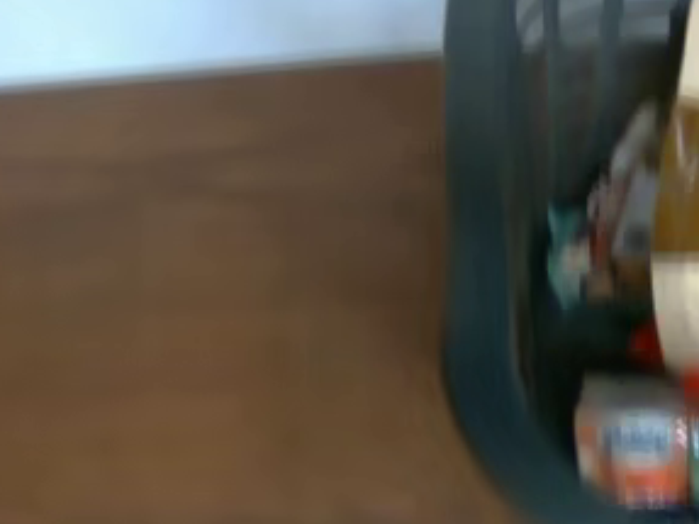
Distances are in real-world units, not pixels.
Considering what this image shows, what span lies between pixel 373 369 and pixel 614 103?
22.0cm

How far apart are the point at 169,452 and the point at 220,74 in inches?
12.05

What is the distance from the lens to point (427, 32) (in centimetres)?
61.1

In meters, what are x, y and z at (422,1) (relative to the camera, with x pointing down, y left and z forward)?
(-0.186, -0.054, 0.581)

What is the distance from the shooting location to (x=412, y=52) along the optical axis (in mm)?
629

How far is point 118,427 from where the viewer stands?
1.721 feet

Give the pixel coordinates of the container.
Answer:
(478, 371)

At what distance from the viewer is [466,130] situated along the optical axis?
0.855ft

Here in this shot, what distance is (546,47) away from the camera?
40.7 cm

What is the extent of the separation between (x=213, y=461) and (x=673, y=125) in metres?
0.34

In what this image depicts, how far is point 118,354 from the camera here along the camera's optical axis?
1.804 feet

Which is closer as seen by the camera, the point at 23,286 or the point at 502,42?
the point at 502,42

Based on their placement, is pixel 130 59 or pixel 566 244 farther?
pixel 130 59

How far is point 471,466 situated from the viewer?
47.6 centimetres

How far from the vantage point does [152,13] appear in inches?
23.64

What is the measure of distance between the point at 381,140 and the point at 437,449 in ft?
0.78

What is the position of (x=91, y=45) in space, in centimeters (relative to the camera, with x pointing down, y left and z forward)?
(-16.6, 19.8, 63.5)

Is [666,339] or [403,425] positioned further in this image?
[403,425]
